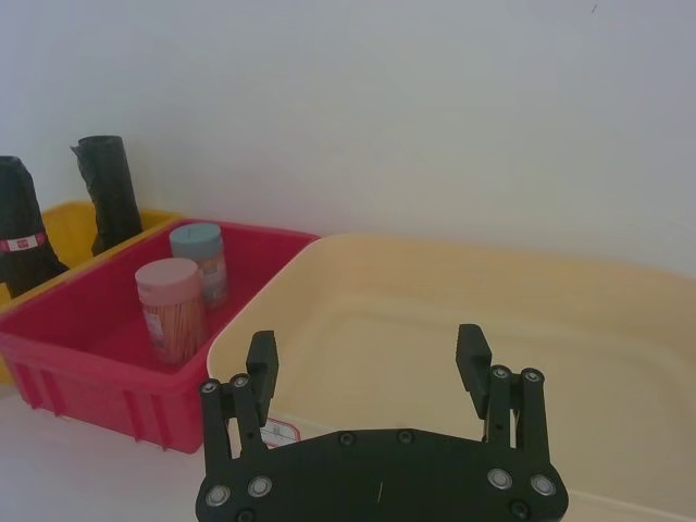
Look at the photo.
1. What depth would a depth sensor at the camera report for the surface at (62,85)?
0.490 m
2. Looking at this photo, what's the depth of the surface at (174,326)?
0.353 m
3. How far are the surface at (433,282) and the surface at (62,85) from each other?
0.477 m
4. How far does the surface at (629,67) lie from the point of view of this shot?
0.331 m
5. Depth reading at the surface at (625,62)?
0.330 m
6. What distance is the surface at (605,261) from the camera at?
0.377 m
